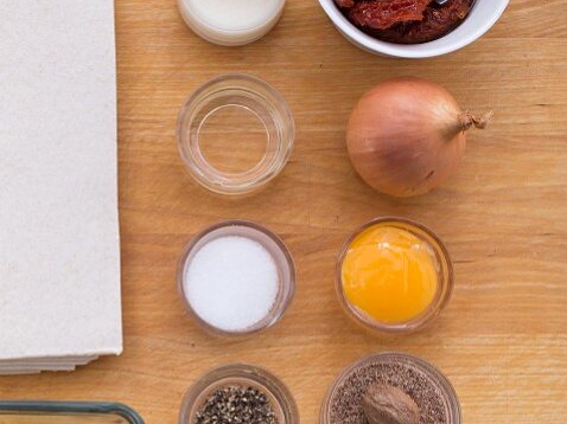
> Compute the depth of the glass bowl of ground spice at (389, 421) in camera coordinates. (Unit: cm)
89.9 cm
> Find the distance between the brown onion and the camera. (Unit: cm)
88.5 cm
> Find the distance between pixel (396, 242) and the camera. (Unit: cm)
91.2 cm
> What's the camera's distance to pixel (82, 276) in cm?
91.1 cm
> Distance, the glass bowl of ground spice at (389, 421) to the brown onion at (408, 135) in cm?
16.3 cm
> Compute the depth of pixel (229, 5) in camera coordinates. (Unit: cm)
90.0 cm
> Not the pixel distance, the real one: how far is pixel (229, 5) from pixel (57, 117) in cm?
11.9 cm
